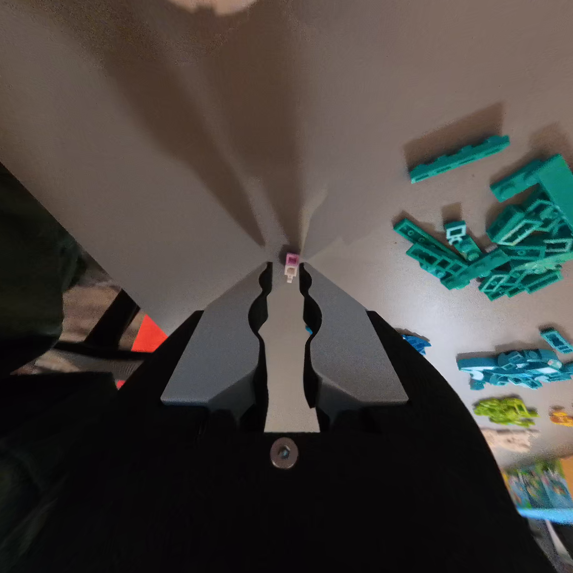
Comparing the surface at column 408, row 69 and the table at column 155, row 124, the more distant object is the table at column 155, row 124.
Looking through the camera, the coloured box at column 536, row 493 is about 16.3 inches away.
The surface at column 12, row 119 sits 4.7 inches from the camera.
